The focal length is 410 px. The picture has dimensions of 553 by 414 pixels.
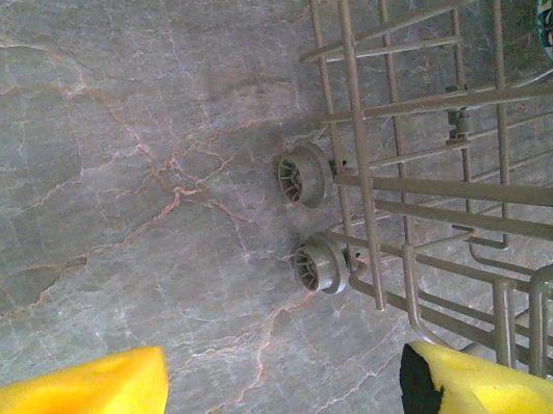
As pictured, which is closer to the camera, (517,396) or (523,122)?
(517,396)

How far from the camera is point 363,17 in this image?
25.8cm

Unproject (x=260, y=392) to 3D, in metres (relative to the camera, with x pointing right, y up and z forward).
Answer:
(-0.009, -0.113, 0.247)

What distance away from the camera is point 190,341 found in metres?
0.223

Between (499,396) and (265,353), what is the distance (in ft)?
0.622

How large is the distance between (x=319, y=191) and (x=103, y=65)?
0.121 metres

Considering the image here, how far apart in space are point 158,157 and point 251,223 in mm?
63

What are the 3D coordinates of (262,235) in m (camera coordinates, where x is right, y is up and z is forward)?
(-0.008, -0.017, 0.238)

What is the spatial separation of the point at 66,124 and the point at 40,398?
0.146 metres

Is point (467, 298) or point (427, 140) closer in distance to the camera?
point (427, 140)

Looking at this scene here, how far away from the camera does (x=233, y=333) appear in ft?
0.770

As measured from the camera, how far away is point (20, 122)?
177mm

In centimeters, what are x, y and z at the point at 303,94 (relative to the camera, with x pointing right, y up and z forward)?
(1.6, 6.7, 24.2)

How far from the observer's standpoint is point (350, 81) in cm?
16.3

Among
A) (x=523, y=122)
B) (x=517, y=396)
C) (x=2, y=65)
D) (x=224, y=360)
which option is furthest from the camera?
(x=523, y=122)

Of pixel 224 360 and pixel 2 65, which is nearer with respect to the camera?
pixel 2 65

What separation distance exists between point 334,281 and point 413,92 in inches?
5.82

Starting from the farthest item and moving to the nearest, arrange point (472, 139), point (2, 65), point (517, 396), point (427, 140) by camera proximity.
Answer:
point (472, 139) → point (427, 140) → point (2, 65) → point (517, 396)

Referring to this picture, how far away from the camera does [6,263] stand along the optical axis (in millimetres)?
179

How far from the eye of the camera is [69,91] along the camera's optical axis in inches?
7.28

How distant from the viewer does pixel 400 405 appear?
1.002 ft

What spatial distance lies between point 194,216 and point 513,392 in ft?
0.567

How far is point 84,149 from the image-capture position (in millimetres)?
190
